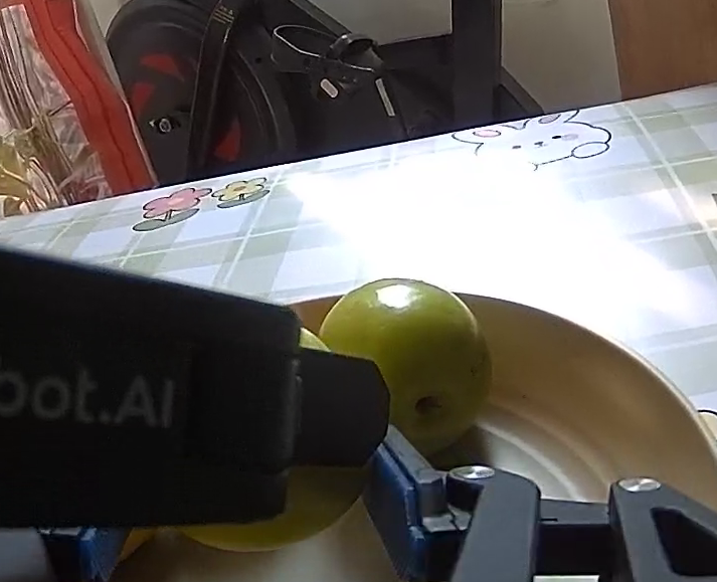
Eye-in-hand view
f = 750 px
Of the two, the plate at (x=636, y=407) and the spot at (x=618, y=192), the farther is the spot at (x=618, y=192).
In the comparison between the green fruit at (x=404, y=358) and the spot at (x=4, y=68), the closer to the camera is the green fruit at (x=404, y=358).
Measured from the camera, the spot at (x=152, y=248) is 0.351 m away.
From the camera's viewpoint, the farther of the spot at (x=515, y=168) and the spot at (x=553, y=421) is the spot at (x=515, y=168).
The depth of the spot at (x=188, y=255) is 0.336 m.
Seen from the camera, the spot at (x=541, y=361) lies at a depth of 0.188 m.
